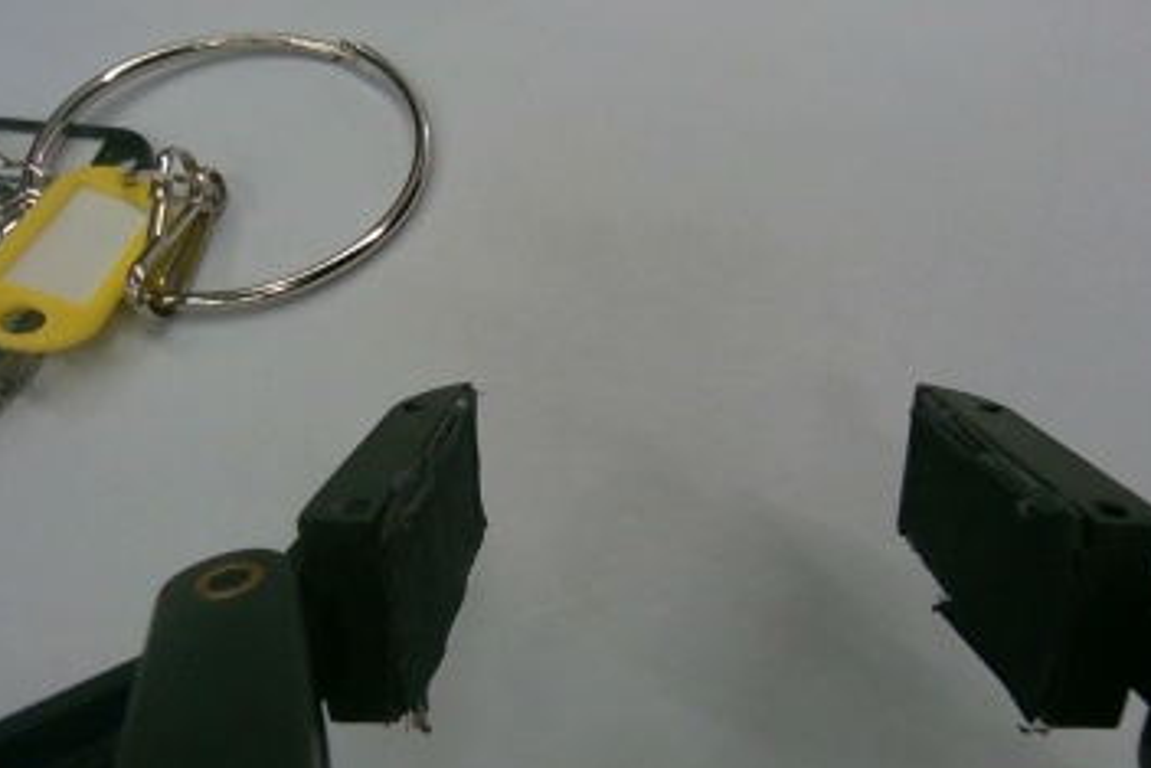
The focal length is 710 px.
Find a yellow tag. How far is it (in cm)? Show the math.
Position in the image: (40, 292)
Edge pixels: (21, 219), (113, 302)
Span in the image = √((113 − 21)² + (302 − 219)²) = 124 px
Physical span ≈ 2.5 cm
Distance = focal length × physical span / span in the image = 710 × 2.5 / 124 = 14.3 cm
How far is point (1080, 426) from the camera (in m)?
0.139
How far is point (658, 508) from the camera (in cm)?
12.9
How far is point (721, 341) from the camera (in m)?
0.146
